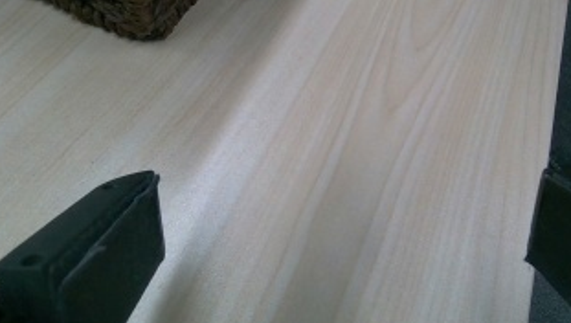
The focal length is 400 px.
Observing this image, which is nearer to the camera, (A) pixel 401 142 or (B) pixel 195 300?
(B) pixel 195 300

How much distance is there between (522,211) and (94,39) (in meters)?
0.178

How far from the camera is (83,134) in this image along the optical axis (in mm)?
138

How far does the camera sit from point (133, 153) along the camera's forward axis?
13.7 centimetres

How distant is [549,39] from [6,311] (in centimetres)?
24.2

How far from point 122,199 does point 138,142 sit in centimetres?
6.7

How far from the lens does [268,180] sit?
14.0 cm

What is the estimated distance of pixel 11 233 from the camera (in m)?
0.120

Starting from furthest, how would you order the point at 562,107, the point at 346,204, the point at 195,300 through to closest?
the point at 562,107 → the point at 346,204 → the point at 195,300

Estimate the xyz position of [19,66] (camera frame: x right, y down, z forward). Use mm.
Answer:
(-94, -34, 146)

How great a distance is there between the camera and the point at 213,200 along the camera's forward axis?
0.134 m

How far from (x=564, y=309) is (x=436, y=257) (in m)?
0.141

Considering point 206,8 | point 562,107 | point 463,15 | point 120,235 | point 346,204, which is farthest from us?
point 562,107

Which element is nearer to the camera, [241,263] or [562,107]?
[241,263]

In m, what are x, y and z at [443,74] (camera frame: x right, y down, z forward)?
(0.071, -0.039, 0.176)

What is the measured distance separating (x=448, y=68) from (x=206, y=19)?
109 mm

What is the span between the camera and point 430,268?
0.135 metres

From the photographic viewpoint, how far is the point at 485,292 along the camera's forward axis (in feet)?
0.440

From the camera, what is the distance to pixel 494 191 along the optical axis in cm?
15.3

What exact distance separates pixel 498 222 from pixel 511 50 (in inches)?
3.74

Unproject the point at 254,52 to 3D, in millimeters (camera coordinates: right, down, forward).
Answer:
(-13, -45, 164)

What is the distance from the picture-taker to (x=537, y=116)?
0.174 metres

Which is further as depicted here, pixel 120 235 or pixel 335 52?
pixel 335 52
